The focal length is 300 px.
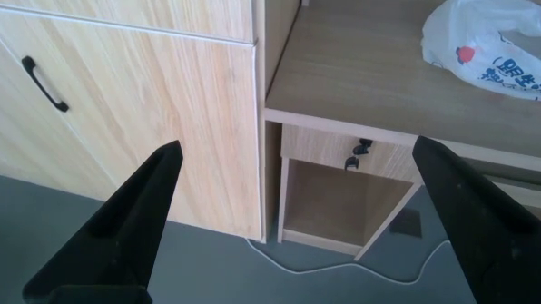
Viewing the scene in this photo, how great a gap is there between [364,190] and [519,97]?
0.58 meters

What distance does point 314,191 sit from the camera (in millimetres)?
1025

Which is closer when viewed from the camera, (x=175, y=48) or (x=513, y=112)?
(x=175, y=48)

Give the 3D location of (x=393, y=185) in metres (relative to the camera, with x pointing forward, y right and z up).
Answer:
(0.736, 0.302, -0.085)

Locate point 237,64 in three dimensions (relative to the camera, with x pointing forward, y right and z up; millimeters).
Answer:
(428, -48, 122)

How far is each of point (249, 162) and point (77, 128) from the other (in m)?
0.39

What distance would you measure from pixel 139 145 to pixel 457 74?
0.63m

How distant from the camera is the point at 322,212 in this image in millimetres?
981

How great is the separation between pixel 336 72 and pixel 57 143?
2.277 feet

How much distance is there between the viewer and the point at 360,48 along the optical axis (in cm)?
57.8

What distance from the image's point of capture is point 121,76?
0.50m

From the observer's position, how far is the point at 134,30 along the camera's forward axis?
1.374 ft

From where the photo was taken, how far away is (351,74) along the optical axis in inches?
21.03

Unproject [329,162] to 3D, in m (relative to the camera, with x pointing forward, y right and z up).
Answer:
(0.575, 0.113, -0.023)

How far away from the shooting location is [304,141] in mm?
541

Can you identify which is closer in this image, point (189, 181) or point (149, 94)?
point (149, 94)

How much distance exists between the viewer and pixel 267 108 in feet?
1.58

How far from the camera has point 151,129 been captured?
0.59 metres

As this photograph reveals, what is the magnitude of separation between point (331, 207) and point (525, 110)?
23.60 inches

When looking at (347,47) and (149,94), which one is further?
(347,47)

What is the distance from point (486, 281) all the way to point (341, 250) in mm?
996

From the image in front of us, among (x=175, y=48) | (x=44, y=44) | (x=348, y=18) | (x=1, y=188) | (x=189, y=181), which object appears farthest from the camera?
(x=1, y=188)

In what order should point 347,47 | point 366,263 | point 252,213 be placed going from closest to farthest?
point 347,47
point 252,213
point 366,263
